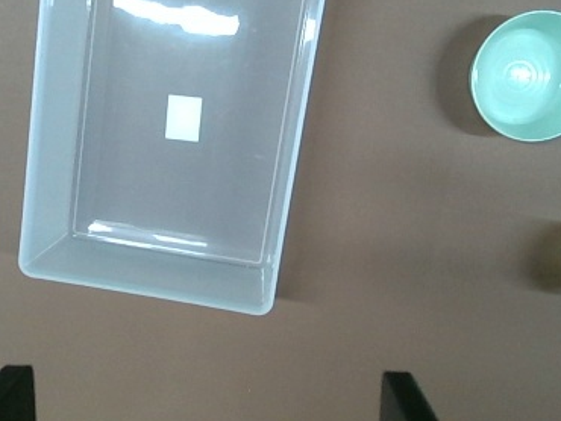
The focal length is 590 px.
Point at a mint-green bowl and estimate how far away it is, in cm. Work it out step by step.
Pixel: (539, 65)
Endpoints: (536, 11), (536, 141)
Size in the image = 141 - 11 = 130 px
Actual size ≈ 12.5 cm
Distance from the camera = focal length * actual size / size in the image = 590 * 12.5 / 130 = 56.7 cm
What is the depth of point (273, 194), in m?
0.62
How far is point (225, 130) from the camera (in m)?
0.61
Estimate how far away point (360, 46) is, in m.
0.59
